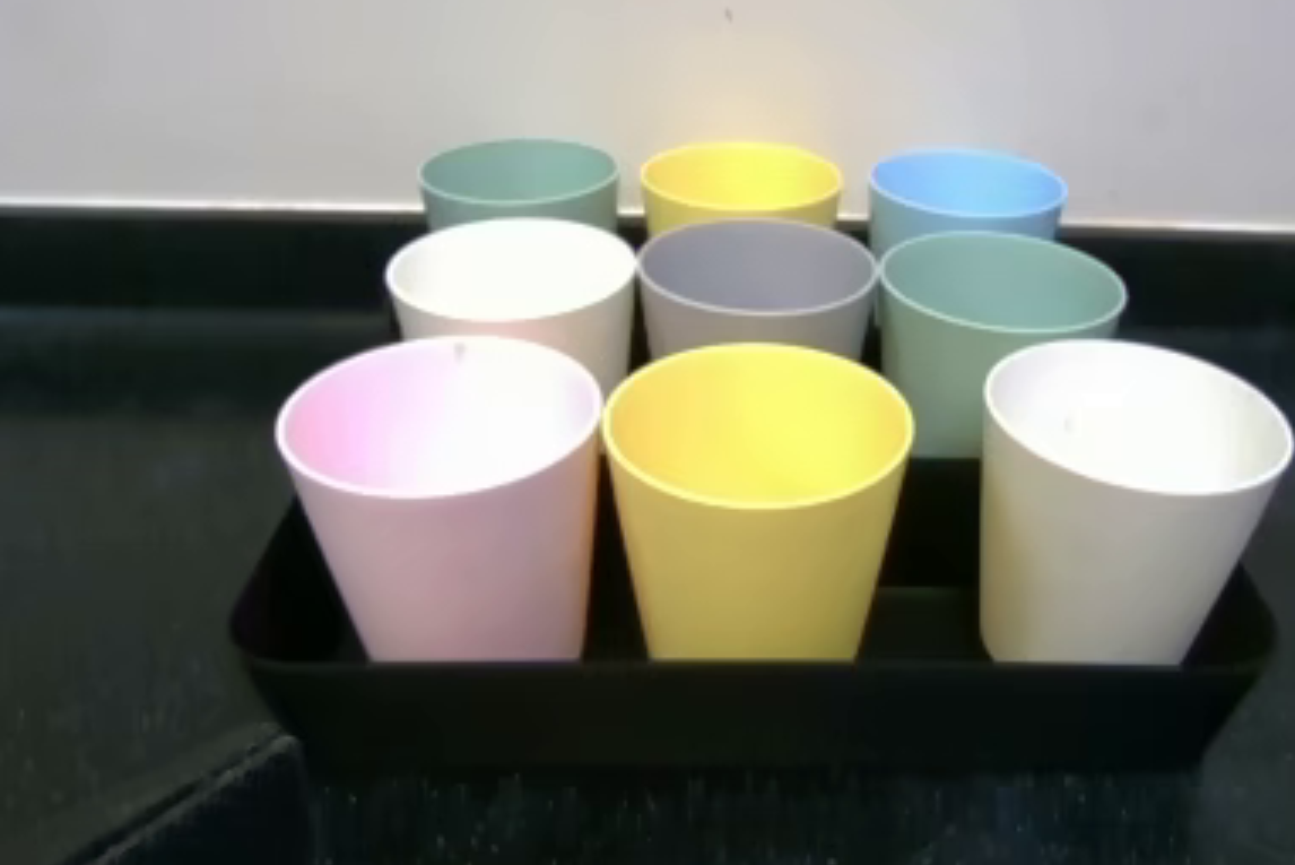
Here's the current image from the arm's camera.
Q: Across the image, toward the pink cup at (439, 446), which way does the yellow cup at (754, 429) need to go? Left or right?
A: left
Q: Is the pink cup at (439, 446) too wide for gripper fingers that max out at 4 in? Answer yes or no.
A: no
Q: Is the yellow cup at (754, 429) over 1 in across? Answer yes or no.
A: yes
